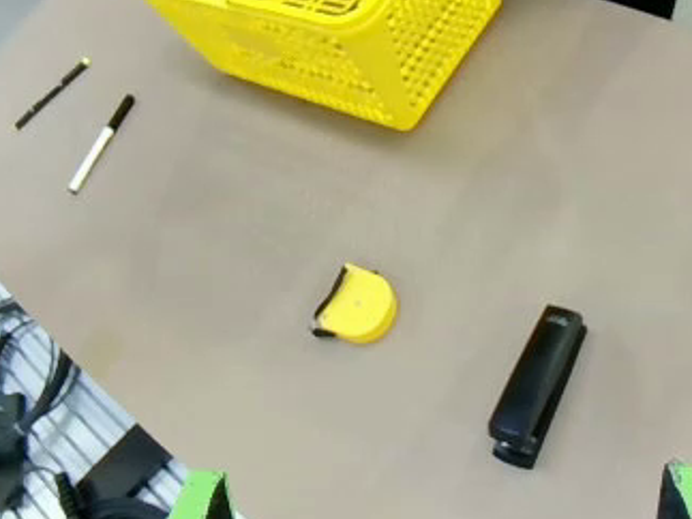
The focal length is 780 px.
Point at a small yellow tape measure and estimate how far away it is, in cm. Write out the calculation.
Location: (356, 314)
Opposite edges: (343, 339), (376, 272)
Span in pixels = √((376 − 343)² + (339 − 272)²) = 75 px
Real span ≈ 6.2 cm
Distance = focal length × real span / span in pixels = 780 × 6.2 / 75 = 64.5 cm
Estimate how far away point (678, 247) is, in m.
0.606
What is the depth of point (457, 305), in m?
0.632
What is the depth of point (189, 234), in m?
0.745
